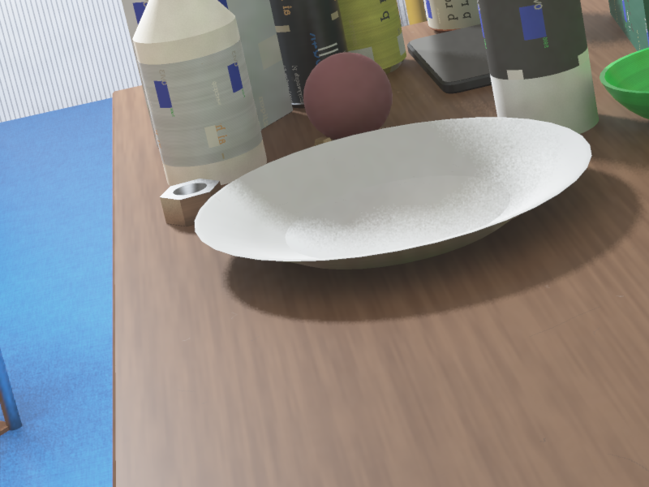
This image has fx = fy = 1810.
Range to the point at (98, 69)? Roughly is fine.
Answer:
162 inches.
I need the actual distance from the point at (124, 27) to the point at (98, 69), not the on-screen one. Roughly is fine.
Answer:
4 inches.
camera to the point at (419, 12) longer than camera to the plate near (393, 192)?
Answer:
Yes.
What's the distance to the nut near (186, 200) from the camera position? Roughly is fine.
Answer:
42 inches.
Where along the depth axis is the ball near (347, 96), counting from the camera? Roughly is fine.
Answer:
44 inches.
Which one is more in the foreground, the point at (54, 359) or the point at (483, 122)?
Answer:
The point at (483, 122).
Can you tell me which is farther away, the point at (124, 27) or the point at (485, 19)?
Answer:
The point at (124, 27).
